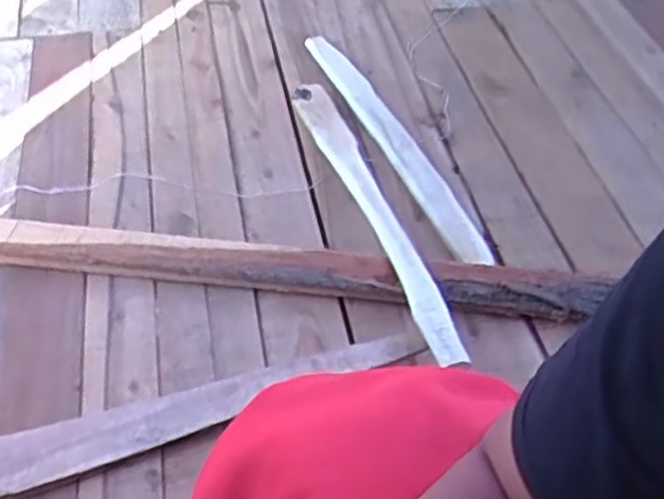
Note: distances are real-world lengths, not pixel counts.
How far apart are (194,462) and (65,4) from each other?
0.799 metres

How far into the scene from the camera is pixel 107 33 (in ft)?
3.622

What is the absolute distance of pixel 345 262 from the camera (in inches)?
30.79

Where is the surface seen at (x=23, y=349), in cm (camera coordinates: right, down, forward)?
(-30.1, 9.7, 73.4)

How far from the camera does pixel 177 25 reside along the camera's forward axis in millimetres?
1107

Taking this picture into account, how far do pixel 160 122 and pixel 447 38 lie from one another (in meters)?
0.484

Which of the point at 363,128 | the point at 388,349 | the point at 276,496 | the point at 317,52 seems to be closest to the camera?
the point at 276,496

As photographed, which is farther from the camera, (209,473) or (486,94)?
(486,94)

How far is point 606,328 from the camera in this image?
31.1cm

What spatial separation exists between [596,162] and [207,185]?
1.650 feet

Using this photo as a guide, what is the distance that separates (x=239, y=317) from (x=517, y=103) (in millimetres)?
521

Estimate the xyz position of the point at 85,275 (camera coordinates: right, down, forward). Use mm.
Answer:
(-260, 28, 789)

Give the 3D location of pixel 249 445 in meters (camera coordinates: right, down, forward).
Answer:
(-0.060, 0.143, 0.544)

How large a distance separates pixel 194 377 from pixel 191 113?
0.412 metres

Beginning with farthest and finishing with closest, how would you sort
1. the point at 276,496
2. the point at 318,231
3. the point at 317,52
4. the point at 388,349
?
1. the point at 317,52
2. the point at 318,231
3. the point at 388,349
4. the point at 276,496

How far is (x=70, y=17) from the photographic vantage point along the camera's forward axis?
1.122m

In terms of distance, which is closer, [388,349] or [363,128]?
[388,349]

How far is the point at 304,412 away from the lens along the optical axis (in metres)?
0.534

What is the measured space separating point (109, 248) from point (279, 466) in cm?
36.7

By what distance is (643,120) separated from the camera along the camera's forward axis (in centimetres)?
93.5

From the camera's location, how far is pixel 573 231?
919 mm

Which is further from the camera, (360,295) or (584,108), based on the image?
(584,108)

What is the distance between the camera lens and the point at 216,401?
0.679 metres
